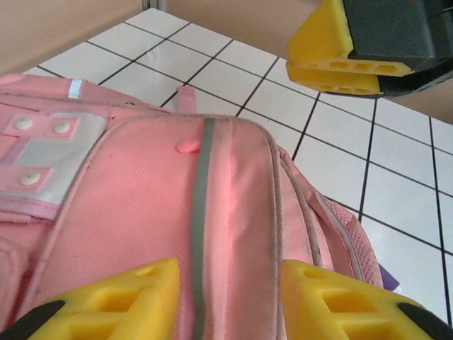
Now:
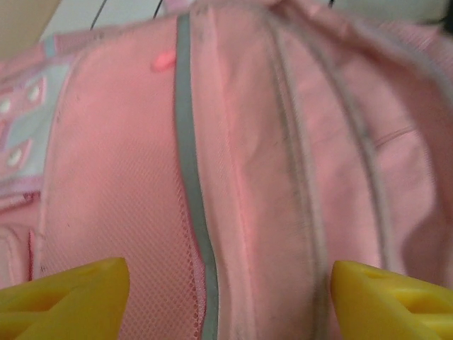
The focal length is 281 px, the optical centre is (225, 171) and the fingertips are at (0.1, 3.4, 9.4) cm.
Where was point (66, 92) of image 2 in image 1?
[101, 146]
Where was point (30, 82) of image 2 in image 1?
[60, 115]
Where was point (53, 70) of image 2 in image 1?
[88, 117]
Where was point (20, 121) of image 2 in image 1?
[38, 144]
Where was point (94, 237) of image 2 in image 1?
[99, 272]
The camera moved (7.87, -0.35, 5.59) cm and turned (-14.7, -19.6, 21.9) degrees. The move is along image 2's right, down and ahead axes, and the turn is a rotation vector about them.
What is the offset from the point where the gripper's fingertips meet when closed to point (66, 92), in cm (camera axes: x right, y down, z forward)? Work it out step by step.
In image 1: (101, 146)
Lens distortion: small
With the camera's turn undone = (101, 146) rotated by (14.7, 19.6, -21.9) degrees = (187, 106)
Disparity in x = 187 − 66 = 121 px
Pixels from centre = 187 − 225 = -38 px
Depth = (focal length × move right − pixels from centre × move ahead) ÷ disparity = (281 × 7.87 − (-38) × 5.59) ÷ 121 = (2211.47 − (-212.42)) ÷ 121 = 2423.89 ÷ 121 = 20.0 cm
Right of the camera = (x − centre x) × depth ÷ focal length = (66 − 225) × 20.0 ÷ 281 = -11.3 cm
Down from the camera = (y − centre y) × depth ÷ focal length = (92 − 171) × 20.0 ÷ 281 = -5.6 cm
Offset = (right, down, depth) − fingertips = (-11.3, -5.6, 20.0) − (0.1, 3.4, 9.4) = (-11.4, -9.0, 10.6) cm
Between the fingers? no
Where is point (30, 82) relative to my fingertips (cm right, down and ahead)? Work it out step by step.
In image 1: (60, 115)
Lens distortion: small
With the camera's turn undone = (60, 115) rotated by (14.7, 19.6, -21.9) degrees = (144, 94)
Disparity in x = 144 − 30 = 114 px
Pixels from centre = 144 − 225 = -81 px
Depth = (focal length × move right − pixels from centre × move ahead) ÷ disparity = (281 × 7.87 − (-81) × 5.59) ÷ 114 = (2211.47 − (-452.79)) ÷ 114 = 2664.26 ÷ 114 = 23.4 cm
Right of the camera ≈ -16.5 cm
Down from the camera ≈ -7.5 cm
Offset = (right, down, depth) − fingertips = (-16.5, -7.5, 23.4) − (0.1, 3.4, 9.4) = (-16.6, -10.9, 14.0) cm
Between the fingers? no
